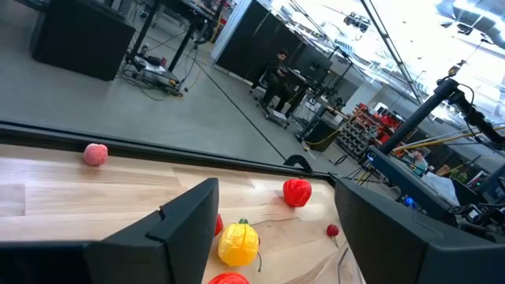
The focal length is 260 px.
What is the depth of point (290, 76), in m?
4.090
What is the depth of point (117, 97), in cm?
233.1
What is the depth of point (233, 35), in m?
4.286
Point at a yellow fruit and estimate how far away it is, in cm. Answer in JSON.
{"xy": [239, 241], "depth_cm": 28.1}
